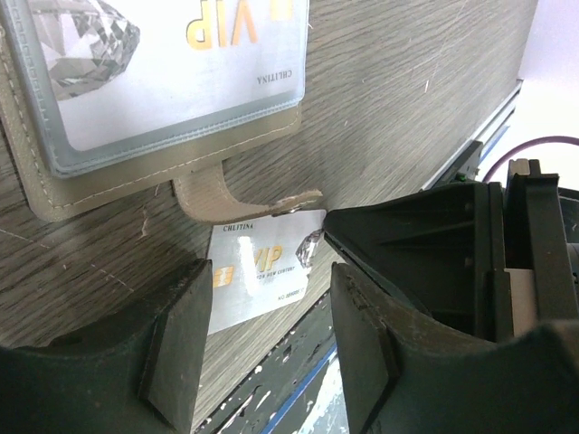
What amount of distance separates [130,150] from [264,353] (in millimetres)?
148

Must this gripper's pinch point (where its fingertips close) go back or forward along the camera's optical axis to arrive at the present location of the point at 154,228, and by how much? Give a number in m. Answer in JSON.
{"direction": "back", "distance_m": 0.025}

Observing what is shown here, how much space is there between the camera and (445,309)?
0.495 ft

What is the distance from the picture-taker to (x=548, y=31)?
1.745 feet

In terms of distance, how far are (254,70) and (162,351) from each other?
0.086m

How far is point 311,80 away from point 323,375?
0.700ft

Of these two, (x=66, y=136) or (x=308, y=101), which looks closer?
(x=66, y=136)

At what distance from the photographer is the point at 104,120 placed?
90mm

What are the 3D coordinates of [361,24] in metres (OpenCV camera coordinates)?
(0.034, -0.091, 0.185)

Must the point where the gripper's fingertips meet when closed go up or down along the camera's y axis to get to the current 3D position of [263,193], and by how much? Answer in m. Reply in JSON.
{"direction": "up", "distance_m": 0.029}

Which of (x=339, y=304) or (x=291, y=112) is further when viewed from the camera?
(x=291, y=112)

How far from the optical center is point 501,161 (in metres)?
0.604

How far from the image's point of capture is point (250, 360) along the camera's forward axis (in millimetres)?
202

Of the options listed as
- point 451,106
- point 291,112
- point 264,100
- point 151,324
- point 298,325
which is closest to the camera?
point 151,324

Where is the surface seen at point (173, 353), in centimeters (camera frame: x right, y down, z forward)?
(-2.8, 3.2, 9.1)

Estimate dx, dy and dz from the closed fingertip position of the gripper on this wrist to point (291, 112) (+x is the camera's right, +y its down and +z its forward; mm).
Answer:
(8, -59, 2)

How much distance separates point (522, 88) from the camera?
589 mm

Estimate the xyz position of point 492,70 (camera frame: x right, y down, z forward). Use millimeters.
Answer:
(218, -157, 425)

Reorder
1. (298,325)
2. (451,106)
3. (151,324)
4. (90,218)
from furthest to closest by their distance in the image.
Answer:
1. (451,106)
2. (298,325)
3. (90,218)
4. (151,324)

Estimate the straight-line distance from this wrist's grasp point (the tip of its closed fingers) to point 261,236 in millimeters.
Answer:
27

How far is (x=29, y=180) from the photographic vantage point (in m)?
0.086

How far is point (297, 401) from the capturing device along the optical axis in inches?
10.43

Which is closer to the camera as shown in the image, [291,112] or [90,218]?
[90,218]

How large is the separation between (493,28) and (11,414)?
450 mm

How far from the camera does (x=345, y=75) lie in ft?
0.616

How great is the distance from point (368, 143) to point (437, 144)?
14.3 cm

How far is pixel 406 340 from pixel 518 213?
4.43 inches
